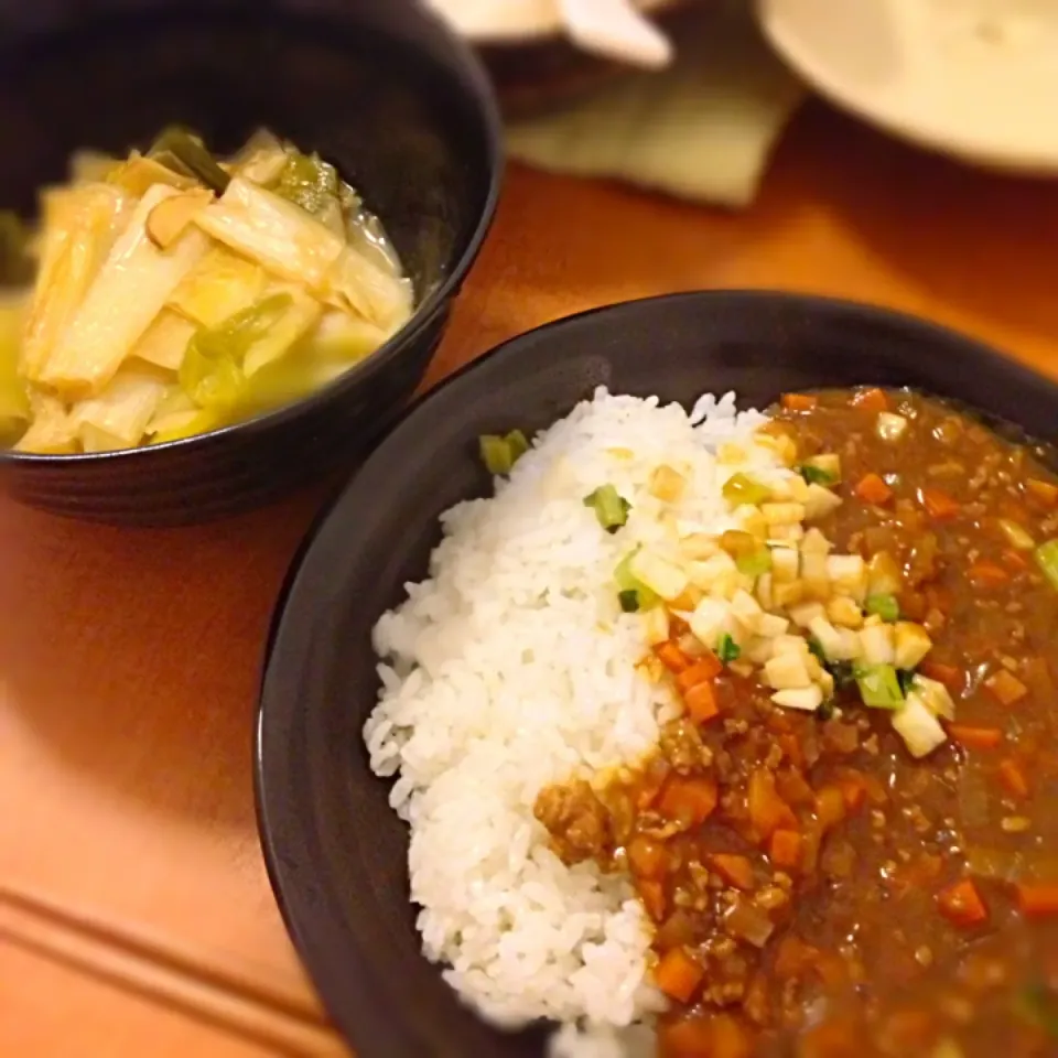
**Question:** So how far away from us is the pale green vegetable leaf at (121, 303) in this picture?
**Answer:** 0.394 metres

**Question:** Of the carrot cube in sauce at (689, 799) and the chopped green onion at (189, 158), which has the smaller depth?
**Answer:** the carrot cube in sauce

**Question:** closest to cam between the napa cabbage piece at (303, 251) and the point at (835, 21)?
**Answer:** the napa cabbage piece at (303, 251)

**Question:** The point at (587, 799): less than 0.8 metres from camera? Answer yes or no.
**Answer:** yes

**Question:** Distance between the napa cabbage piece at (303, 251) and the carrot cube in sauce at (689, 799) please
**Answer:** 0.150 metres

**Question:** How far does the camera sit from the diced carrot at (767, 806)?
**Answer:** 0.367 metres

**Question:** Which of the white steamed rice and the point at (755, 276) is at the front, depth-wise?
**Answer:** the white steamed rice

